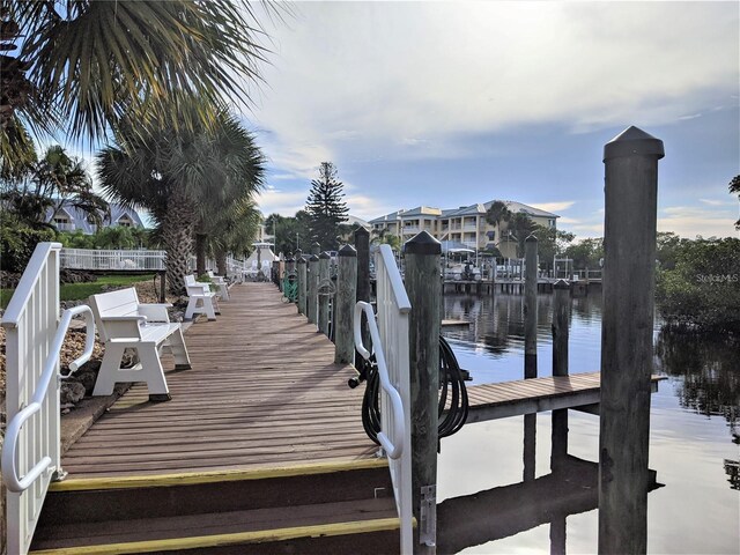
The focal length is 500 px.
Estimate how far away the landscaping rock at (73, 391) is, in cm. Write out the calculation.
Edges: (60, 392), (85, 392)
Physical size ~ 17.1 cm
Size in pixels = 85 - 60 = 25 px
Depth = focal length * physical size / size in pixels = 500 * 17.1 / 25 = 342.0 cm
